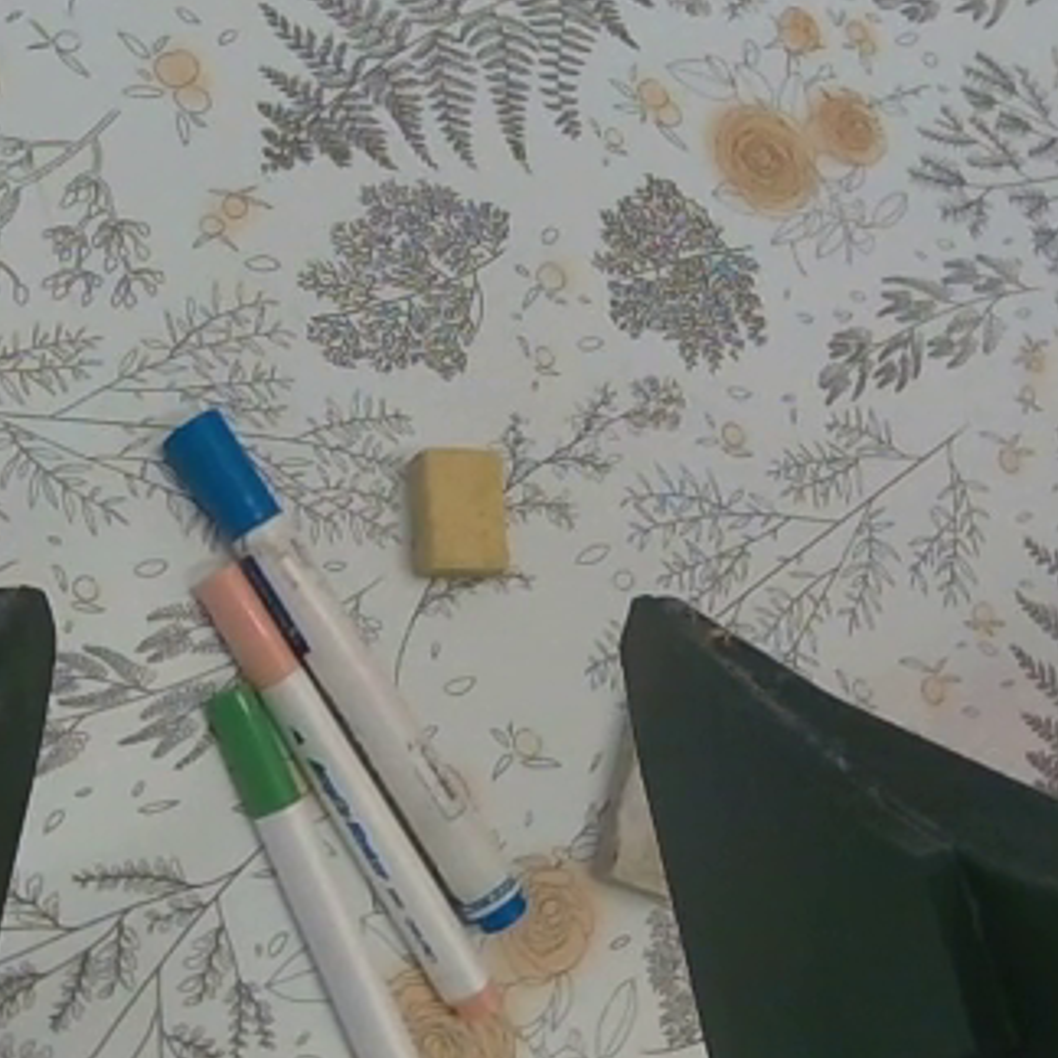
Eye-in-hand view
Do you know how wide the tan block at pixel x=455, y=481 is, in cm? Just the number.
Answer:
2.5
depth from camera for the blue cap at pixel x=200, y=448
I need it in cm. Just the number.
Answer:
31.1
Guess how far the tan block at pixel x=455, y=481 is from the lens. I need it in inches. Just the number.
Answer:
13.1
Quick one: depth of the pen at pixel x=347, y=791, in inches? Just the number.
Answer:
11.9
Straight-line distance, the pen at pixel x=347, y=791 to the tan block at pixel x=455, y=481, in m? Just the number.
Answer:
0.083
